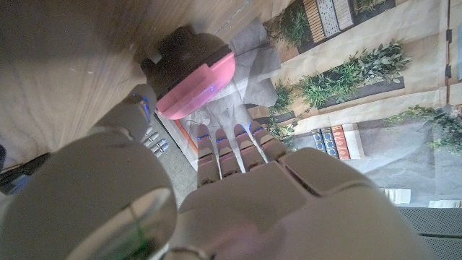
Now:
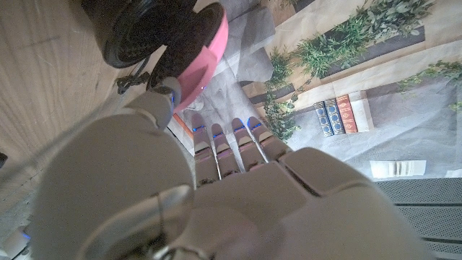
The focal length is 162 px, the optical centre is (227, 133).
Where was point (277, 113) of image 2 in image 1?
[278, 135]
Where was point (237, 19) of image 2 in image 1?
[248, 52]
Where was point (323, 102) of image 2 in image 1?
[320, 129]
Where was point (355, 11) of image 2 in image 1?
[348, 58]
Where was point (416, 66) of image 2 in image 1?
[399, 107]
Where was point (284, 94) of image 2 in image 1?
[285, 119]
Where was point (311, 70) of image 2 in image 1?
[310, 101]
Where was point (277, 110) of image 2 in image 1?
[278, 133]
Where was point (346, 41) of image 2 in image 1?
[340, 81]
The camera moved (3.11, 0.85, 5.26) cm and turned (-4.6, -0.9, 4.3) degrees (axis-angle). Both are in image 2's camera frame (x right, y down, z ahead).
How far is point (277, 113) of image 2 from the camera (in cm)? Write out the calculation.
Same point in image 1: (278, 135)
Lens distortion: small
Without the rotation = (278, 135) rotated by (4.6, 0.9, -4.3) degrees = (280, 118)
Disparity in y = 118 - 113 = 5 px, too small to triangulate
Depth by eye ~ 61.3 cm
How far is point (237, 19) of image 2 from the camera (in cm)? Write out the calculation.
Same point in image 1: (248, 52)
Lens distortion: small, but non-square pixels can throw off triangulation
Depth by eye ~ 49.2 cm
